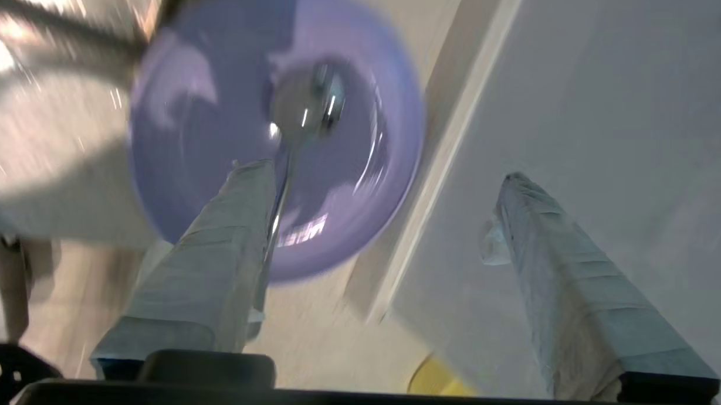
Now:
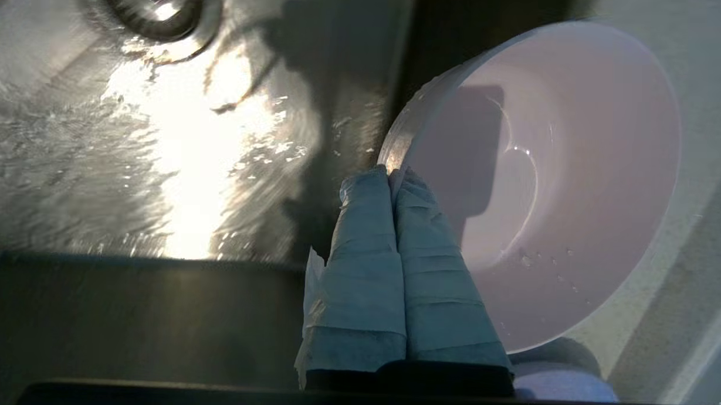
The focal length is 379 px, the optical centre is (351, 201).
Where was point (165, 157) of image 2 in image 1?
out of view
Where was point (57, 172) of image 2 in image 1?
out of view
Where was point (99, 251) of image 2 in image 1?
out of view
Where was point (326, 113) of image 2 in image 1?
out of view
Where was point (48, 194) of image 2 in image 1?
out of view
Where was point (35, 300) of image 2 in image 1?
out of view
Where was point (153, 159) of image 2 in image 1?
out of view
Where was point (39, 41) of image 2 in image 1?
out of view
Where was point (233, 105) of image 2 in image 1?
out of view
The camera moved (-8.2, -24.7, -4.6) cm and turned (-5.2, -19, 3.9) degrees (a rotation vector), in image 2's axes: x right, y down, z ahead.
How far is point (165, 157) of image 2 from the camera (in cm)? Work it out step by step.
In image 1: out of view, so can't triangulate
Depth by eye ≈ 39.0 cm
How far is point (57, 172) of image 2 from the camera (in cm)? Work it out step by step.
In image 1: out of view, so can't triangulate
Depth by eye ≈ 37.0 cm
